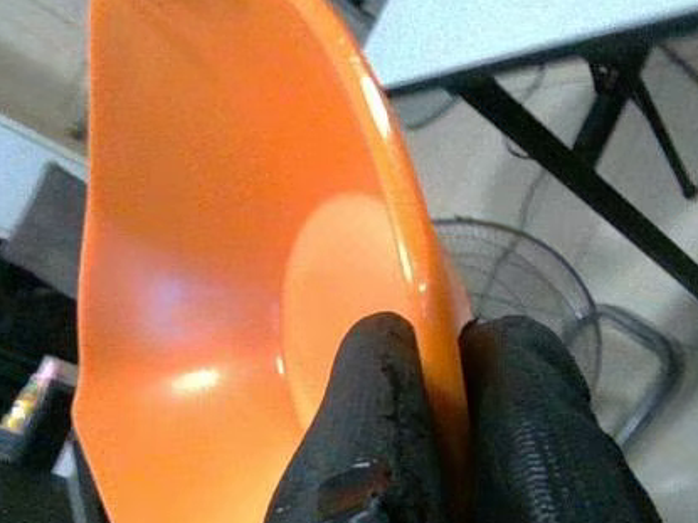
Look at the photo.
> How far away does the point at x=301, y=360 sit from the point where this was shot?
Approx. 19 centimetres.
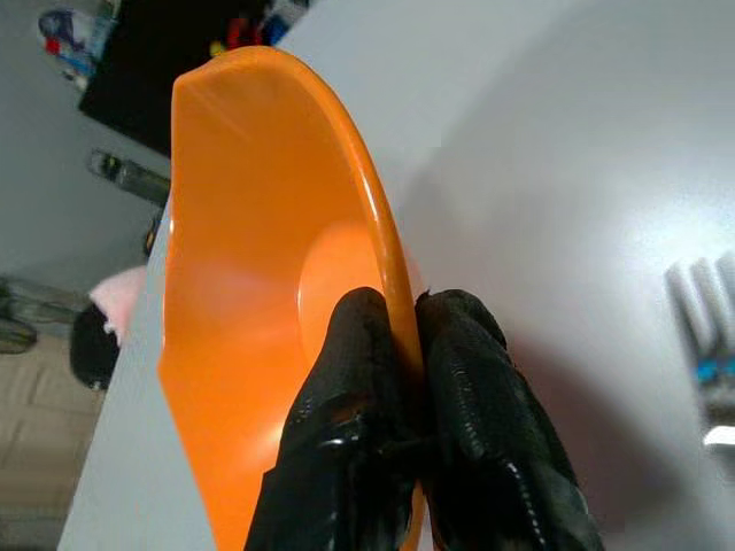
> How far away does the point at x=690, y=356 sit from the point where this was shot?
Approx. 13 centimetres.
